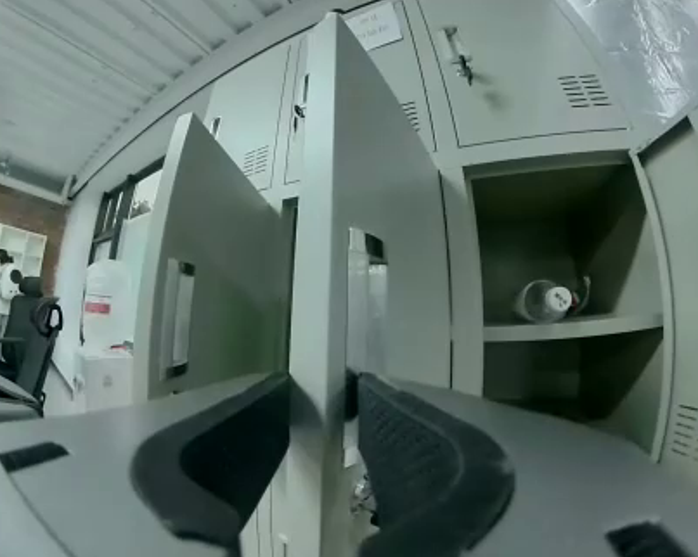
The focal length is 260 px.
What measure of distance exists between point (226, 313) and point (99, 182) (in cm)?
411.1

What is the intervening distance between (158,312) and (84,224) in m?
4.269

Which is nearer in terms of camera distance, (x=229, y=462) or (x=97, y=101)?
(x=229, y=462)

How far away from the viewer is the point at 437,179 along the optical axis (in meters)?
0.318

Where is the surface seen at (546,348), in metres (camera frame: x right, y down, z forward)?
(0.486, 0.183, 0.572)

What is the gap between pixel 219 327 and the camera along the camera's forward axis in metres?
0.280

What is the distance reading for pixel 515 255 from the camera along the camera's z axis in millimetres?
575

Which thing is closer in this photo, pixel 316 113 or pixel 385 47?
pixel 316 113

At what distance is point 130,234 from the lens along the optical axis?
225.3 centimetres

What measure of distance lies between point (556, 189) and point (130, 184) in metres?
3.740

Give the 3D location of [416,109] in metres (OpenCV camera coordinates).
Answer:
(0.111, -0.260, 0.354)

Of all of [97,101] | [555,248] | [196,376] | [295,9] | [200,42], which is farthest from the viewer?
[97,101]

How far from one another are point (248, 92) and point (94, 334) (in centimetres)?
149.0

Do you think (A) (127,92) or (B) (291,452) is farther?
(A) (127,92)

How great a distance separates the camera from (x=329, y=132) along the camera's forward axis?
0.367 feet

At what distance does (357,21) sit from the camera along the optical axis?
42.2 centimetres

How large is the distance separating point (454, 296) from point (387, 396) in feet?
0.823

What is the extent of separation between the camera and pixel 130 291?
125.4cm

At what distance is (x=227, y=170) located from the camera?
0.919 ft

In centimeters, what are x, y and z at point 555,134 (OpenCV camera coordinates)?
(28.4, -18.3, 27.4)

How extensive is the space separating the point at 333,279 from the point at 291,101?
0.522 m

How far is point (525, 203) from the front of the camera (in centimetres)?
43.0

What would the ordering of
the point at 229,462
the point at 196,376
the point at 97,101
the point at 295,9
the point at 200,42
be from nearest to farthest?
the point at 229,462 < the point at 196,376 < the point at 295,9 < the point at 200,42 < the point at 97,101
